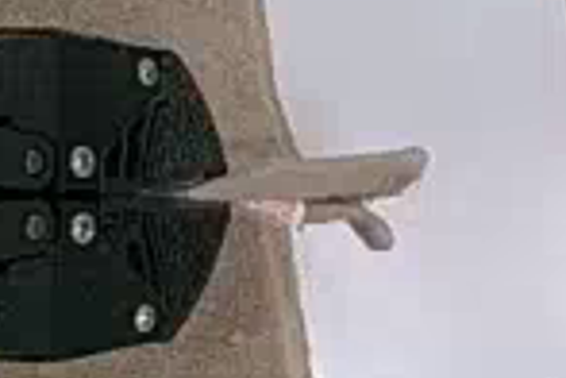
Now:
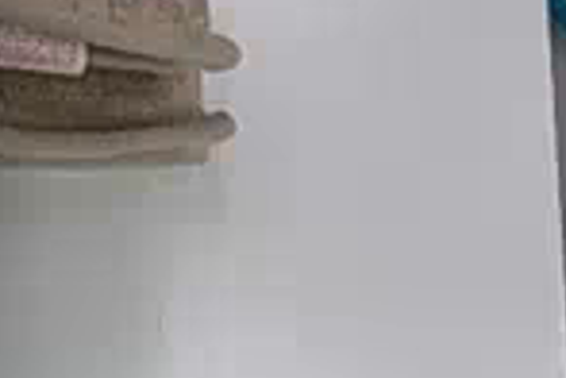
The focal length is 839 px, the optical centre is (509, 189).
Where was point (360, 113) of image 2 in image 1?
out of view
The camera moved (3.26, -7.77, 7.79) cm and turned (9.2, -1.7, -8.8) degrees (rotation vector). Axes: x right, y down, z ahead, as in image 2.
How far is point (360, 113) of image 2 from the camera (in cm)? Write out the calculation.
Match in image 1: out of view, so can't triangulate
Depth by eye ≈ 31.6 cm
